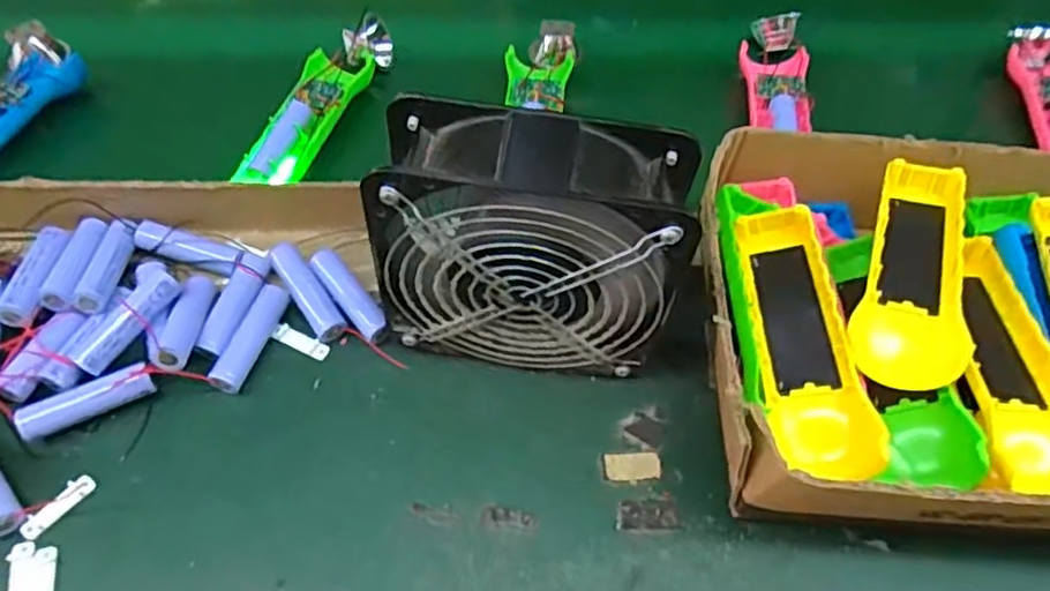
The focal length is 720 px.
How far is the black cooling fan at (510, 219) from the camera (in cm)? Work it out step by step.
Edges: (366, 230), (700, 230)
Physical size ≈ 17.3 cm
Size in pixels = 700 − 366 = 334 px
Distance = focal length × physical size ÷ size in pixels = 720 × 17.3 ÷ 334 = 37.3 cm
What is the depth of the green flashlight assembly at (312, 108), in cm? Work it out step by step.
Edges: (379, 17), (246, 183)
Physical size ≈ 15.4 cm
Size in pixels = √((379 − 246)² + (183 − 17)²) = 213 px
Distance = focal length × physical size ÷ size in pixels = 720 × 15.4 ÷ 213 = 52.1 cm
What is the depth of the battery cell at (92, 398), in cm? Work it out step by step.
Edges: (16, 429), (150, 375)
Physical size ≈ 7.8 cm
Size in pixels = √((150 − 16)² + (429 − 375)²) = 144 px
Distance = focal length × physical size ÷ size in pixels = 720 × 7.8 ÷ 144 = 39.0 cm
